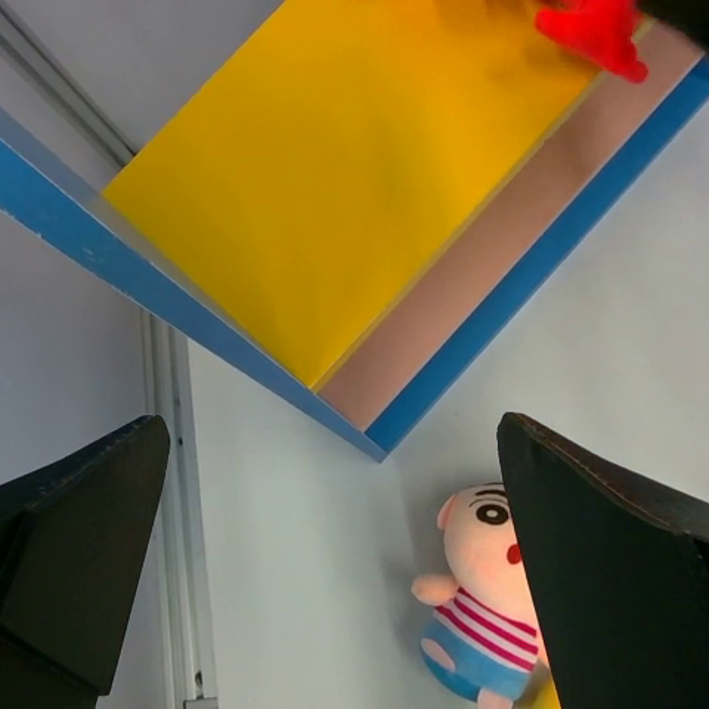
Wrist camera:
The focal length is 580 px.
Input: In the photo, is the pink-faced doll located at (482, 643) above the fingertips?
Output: no
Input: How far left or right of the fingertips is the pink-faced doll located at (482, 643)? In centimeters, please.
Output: right: 11.4 cm
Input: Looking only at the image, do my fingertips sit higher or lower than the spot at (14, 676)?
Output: higher
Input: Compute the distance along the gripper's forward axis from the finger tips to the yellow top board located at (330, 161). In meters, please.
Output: 0.222 m
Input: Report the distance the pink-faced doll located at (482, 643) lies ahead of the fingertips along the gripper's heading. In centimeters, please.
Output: 3.0 cm
